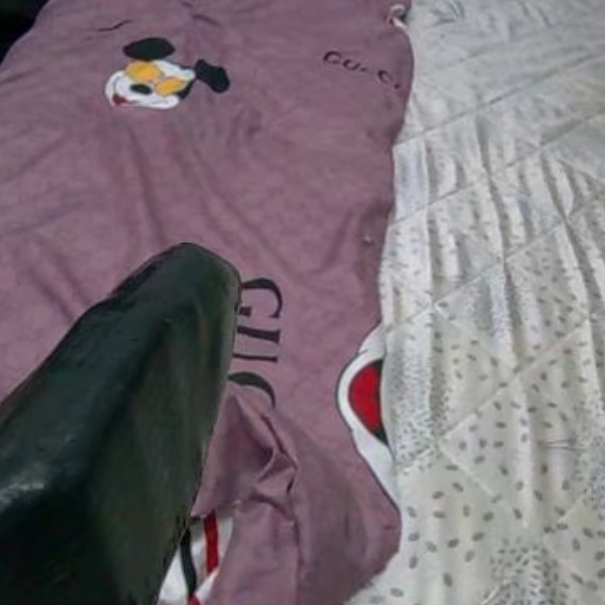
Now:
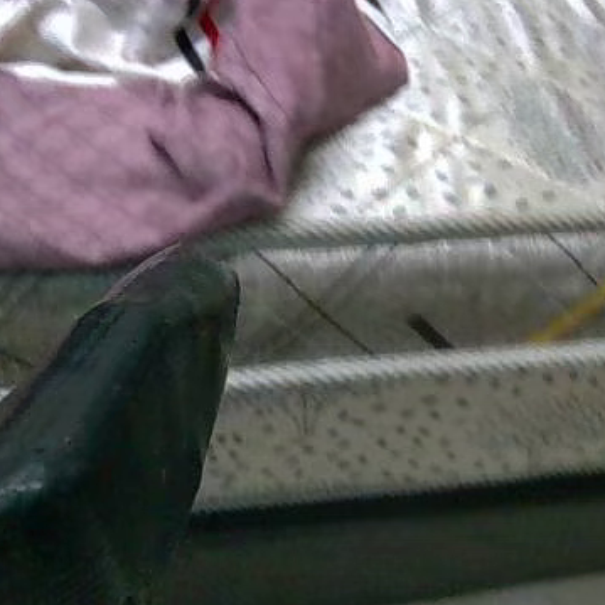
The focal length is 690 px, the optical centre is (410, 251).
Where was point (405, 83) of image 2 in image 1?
[395, 552]
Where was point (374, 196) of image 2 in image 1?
out of view
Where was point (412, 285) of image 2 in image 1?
out of view
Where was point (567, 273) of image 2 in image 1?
out of view
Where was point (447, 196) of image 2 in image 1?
out of view
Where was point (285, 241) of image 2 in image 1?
out of view
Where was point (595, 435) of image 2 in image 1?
out of view
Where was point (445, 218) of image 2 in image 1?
out of view
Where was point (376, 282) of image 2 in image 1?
out of view
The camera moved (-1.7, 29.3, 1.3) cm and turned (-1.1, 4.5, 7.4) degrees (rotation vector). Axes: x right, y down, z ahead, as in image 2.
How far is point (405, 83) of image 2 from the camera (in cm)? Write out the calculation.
In image 1: (395, 552)
Lens distortion: small
Corrected for the turn = (395, 552) rotated by (1.1, -4.5, -7.4) degrees = (379, 540)
Disparity in y = 540 - 83 = 457 px
Pixels from centre = 540 - 251 = 289 px
Depth = (focal length * move down - pixels from centre * move ahead) / disparity = (690 * 29.3 - 289 * 1.3) / 457 = (20217 - 375.7) / 457 = 19841.3 / 457 = 43.4 cm
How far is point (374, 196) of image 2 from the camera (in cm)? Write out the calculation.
In image 1: out of view, so can't triangulate
Estimated depth ~ 35.3 cm
